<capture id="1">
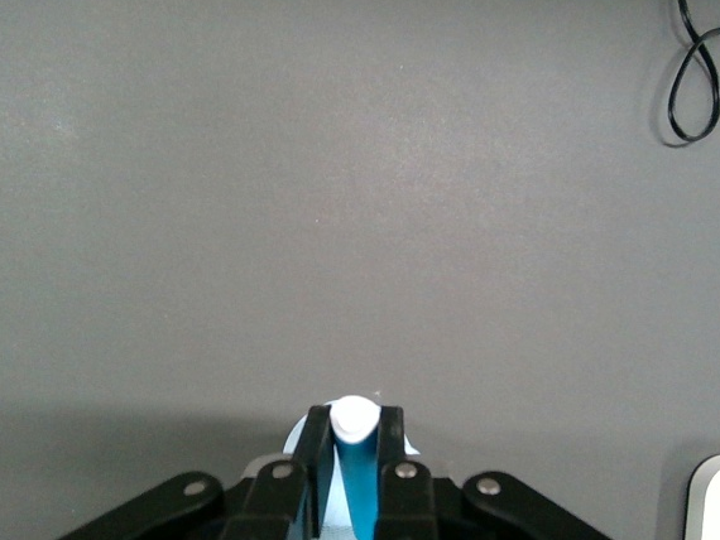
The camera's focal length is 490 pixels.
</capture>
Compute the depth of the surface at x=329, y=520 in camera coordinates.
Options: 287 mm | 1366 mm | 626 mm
287 mm
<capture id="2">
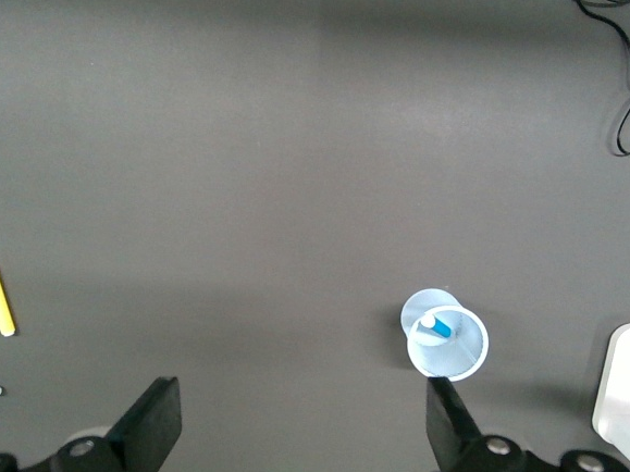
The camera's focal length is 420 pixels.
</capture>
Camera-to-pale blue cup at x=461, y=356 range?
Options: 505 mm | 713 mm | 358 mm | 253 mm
505 mm
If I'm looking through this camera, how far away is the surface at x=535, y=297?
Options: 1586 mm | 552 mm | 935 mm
552 mm
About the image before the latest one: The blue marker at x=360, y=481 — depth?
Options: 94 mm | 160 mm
160 mm
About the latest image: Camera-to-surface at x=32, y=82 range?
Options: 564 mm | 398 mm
564 mm
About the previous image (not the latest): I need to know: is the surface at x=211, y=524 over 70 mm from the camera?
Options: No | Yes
Yes
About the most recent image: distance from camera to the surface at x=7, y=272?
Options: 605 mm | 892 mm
605 mm
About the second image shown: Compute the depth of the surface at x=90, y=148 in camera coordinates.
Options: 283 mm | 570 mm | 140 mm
570 mm
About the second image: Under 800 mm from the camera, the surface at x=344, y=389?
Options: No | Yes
Yes
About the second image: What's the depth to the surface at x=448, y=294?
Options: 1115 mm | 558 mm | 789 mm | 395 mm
558 mm
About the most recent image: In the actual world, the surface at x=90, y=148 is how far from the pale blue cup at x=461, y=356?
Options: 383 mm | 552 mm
552 mm
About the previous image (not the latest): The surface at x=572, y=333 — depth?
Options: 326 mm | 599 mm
326 mm
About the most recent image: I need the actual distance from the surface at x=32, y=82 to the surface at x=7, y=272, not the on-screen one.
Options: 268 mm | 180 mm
268 mm
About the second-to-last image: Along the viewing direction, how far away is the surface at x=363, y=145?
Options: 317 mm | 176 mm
317 mm
